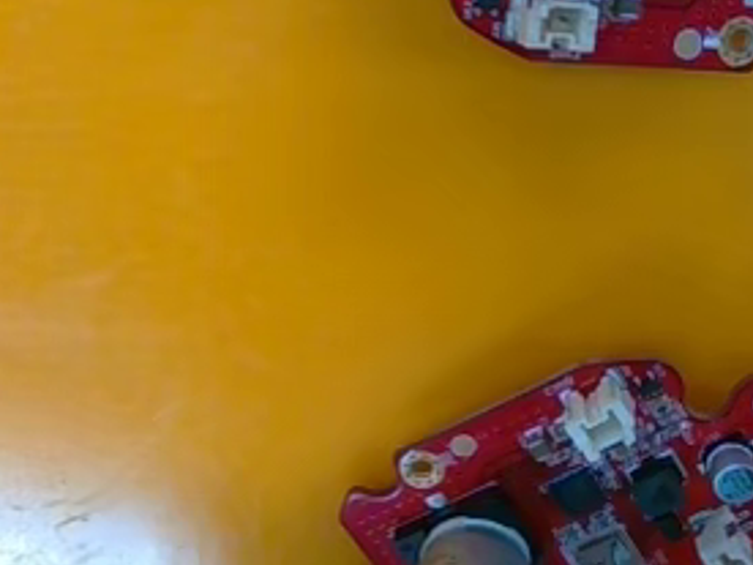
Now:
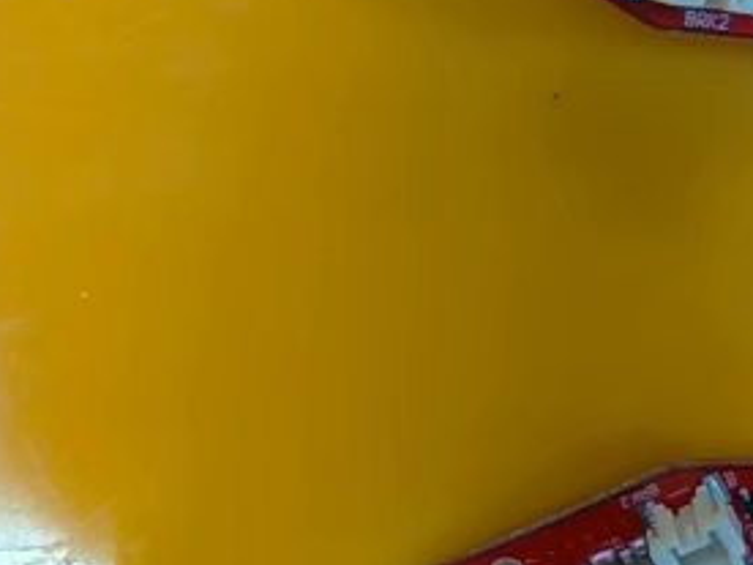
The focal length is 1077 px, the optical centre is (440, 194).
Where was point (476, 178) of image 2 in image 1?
[419, 166]
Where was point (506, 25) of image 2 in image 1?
[435, 58]
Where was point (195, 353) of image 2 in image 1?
[226, 296]
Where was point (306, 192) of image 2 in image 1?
[300, 179]
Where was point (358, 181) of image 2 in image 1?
[336, 170]
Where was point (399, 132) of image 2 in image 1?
[363, 135]
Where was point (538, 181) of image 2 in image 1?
[464, 166]
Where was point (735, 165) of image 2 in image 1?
[606, 150]
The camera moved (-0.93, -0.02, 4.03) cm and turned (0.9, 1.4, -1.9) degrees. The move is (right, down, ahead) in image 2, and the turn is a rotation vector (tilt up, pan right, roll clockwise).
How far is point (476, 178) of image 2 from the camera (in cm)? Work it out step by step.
Match in image 1: (419, 166)
Lens distortion: small
Corrected for the turn = (419, 166) rotated by (-0.9, -1.4, 1.9) degrees = (393, 182)
Parallax in x = 393 − 476 = -83 px
Pixels from centre = 393 − 440 = -47 px
Depth = (focal length × move right − pixels from centre × move ahead) / parallax = (1077 × (-0.93) − (-47) × 4.03) / (-83) = (-1001.61 − (-189.41)) / (-83) = -812.2 / (-83) = 9.8 cm
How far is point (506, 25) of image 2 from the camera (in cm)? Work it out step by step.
Match in image 1: (435, 58)
Lens distortion: small
Corrected for the turn = (435, 58) rotated by (-0.9, -1.4, 1.9) degrees = (413, 75)
Parallax in x = 413 − 506 = -93 px
Pixels from centre = 413 − 440 = -27 px
Depth = (focal length × move right − pixels from centre × move ahead) / parallax = (1077 × (-0.93) − (-27) × 4.03) / (-93) = (-1001.61 − (-108.81)) / (-93) = -892.8 / (-93) = 9.6 cm
